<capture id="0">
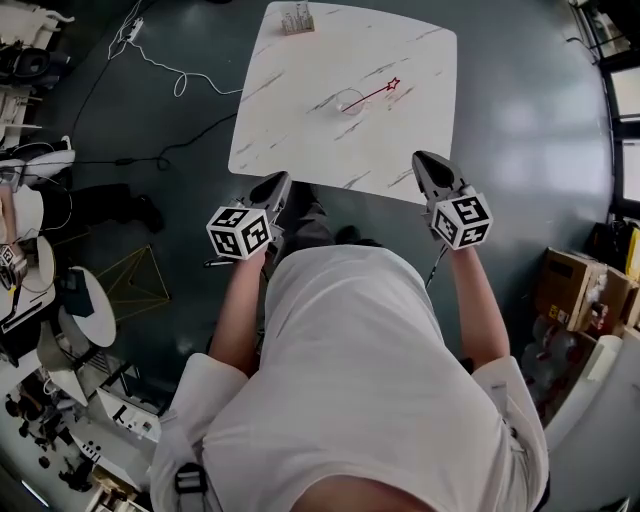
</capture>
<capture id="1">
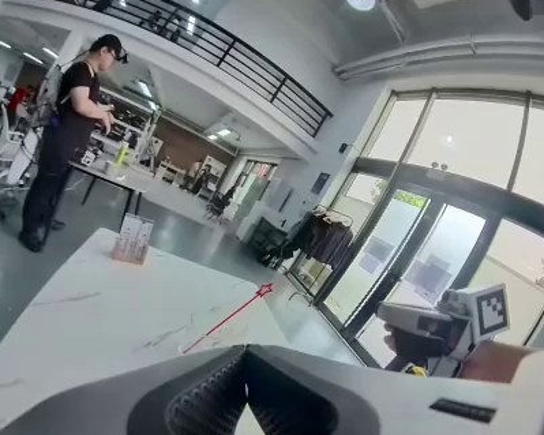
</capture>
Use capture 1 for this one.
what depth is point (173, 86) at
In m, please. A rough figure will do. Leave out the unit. 4.3
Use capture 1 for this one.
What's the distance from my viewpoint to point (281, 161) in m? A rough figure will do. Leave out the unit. 5.7
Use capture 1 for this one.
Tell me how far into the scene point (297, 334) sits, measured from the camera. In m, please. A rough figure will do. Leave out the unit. 2.2
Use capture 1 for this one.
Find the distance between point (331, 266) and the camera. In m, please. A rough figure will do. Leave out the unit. 3.2
